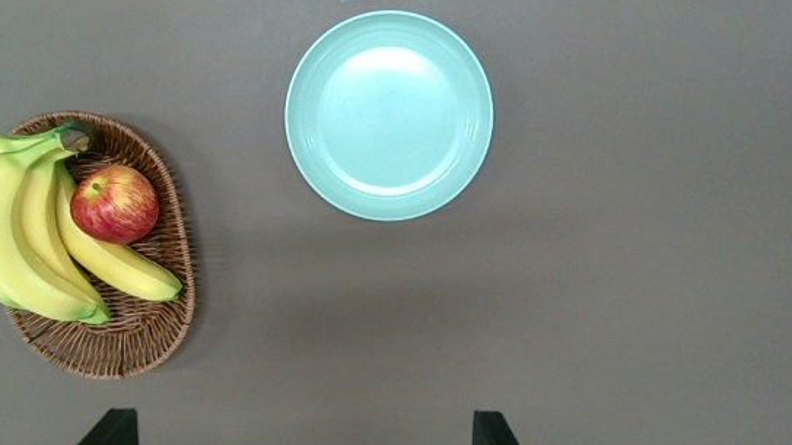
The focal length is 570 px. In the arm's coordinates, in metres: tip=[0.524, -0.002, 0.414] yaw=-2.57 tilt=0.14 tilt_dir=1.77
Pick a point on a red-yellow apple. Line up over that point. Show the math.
Red-yellow apple: at (113, 206)
Where the gripper would land: (353, 181)
Error right in the image ≈ -0.216 m
Error up in the image ≈ -0.009 m
Image right, in the arm's axes = (cos(yaw), sin(yaw)) = (cos(-2.57), sin(-2.57)) = (-0.841, -0.541)
Image up, in the arm's axes = (-sin(yaw), cos(yaw)) = (0.541, -0.841)
Move = error right × image right + error up × image up = -0.216 × (-0.841, -0.541) + (-0.009) × (0.541, -0.841) = (0.177, 0.124) m
Target = tip + move = (0.524, -0.002) + (0.177, 0.124) = (0.701, 0.122) m
Distance to move = √(0.177² + 0.124²) = 0.216 m
Lined up before the move (within 0.02 m)? 0.216 ≥ 0.02, so no
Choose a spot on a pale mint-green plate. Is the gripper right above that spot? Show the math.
Pale mint-green plate: at (388, 115)
Where the gripper would land: (353, 181)
Error right in the image ≈ 0.035 m
Error up in the image ≈ 0.063 m
Image right, in the arm's axes = (cos(yaw), sin(yaw)) = (cos(-2.57), sin(-2.57)) = (-0.841, -0.541)
Image up, in the arm's axes = (-sin(yaw), cos(yaw)) = (0.541, -0.841)
Move = error right × image right + error up × image up = 0.035 × (-0.841, -0.541) + 0.063 × (0.541, -0.841) = (0.005, -0.072) m
Target = tip + move = (0.524, -0.002) + (0.005, -0.072) = (0.529, -0.074) m
Distance to move = √(0.005² + (-0.072)²) = 0.072 m
Lined up (within 0.02 m)? 0.072 ≥ 0.02, so no
